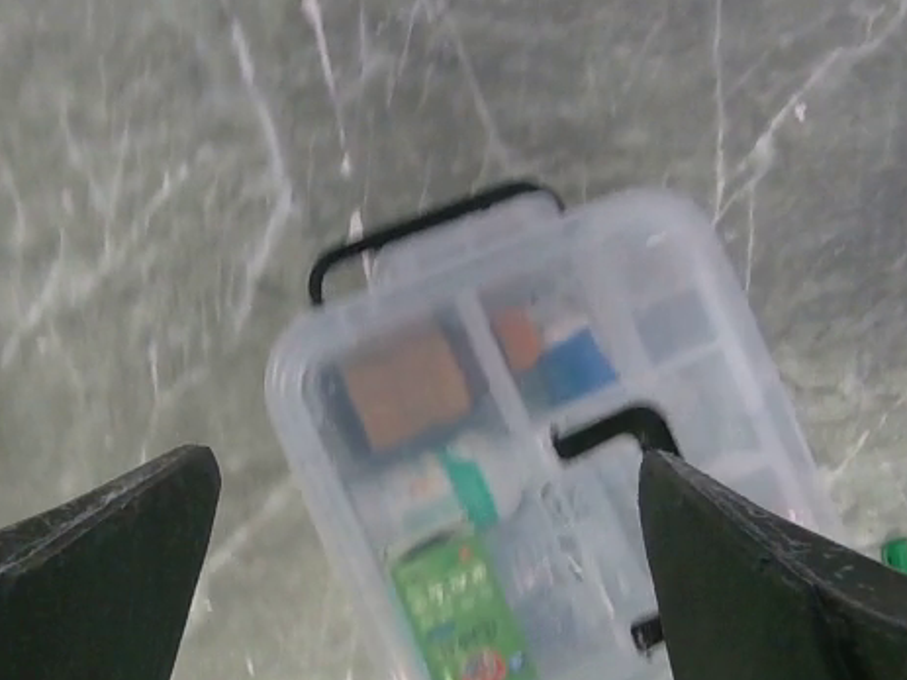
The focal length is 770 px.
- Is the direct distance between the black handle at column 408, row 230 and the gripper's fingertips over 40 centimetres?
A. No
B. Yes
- A
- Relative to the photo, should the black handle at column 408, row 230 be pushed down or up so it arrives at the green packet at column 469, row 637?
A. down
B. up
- A
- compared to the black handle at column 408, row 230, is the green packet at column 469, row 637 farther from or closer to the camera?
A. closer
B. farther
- A
